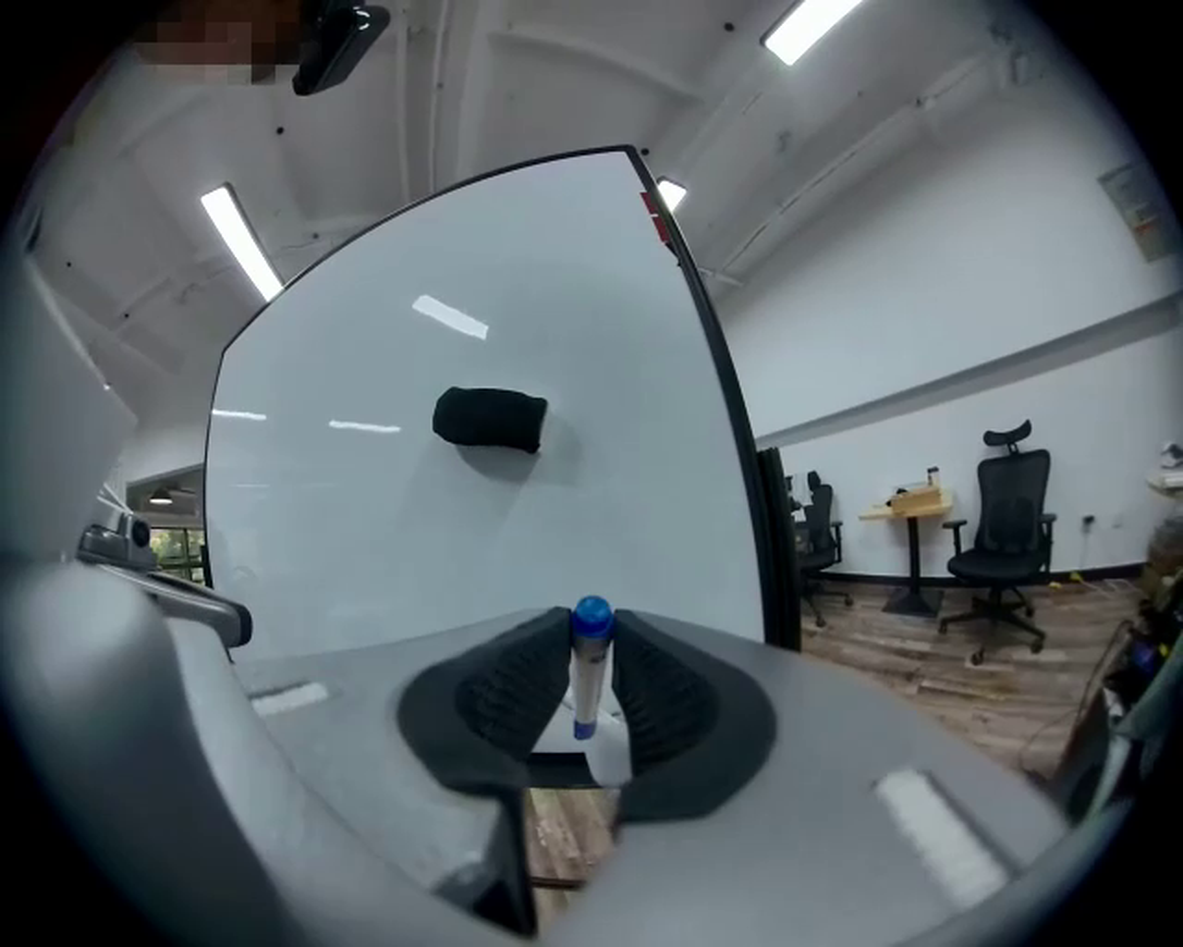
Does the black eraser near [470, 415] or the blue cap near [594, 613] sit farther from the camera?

The black eraser

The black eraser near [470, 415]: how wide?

5.2 cm

